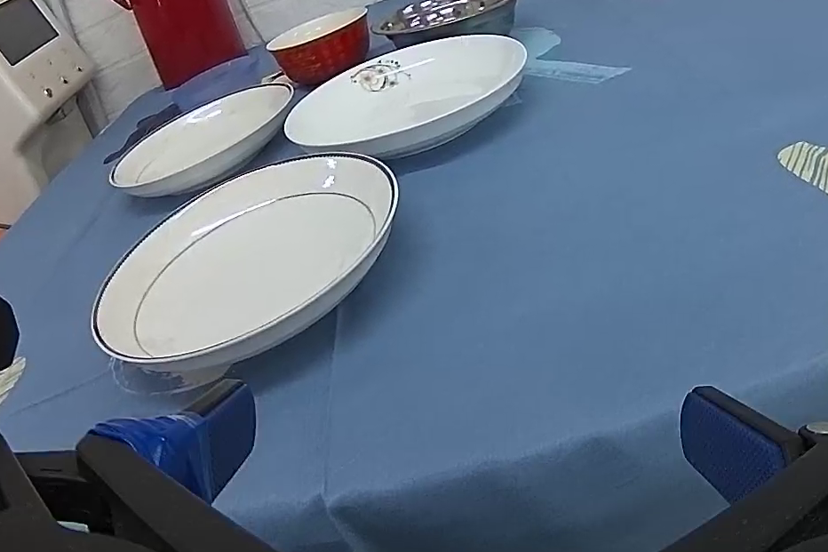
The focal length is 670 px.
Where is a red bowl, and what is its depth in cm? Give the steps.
Position in the image: (320, 49)
Endpoints: (282, 68), (367, 25)
Size in the image = √((367 − 282)² + (68 − 25)²) = 95 px
Actual size ≈ 9.1 cm
Distance from the camera = focal length × actual size ÷ size in the image = 670 × 9.1 ÷ 95 = 64.2 cm
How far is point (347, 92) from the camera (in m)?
0.520
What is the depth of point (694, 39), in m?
0.483
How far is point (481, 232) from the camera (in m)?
0.331
